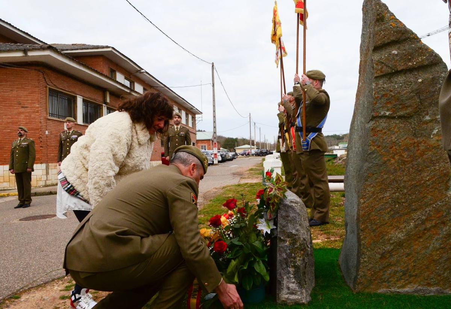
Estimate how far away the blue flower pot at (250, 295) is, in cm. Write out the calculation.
Edge pixels: (240, 296), (265, 291)
Real size ≈ 18.9 cm
Size in pixels = √((265 − 240)² + (296 − 291)²) = 25 px
Focal length ≈ 350 px
Depth = focal length × real size ÷ size in pixels = 350 × 18.9 ÷ 25 = 264.6 cm
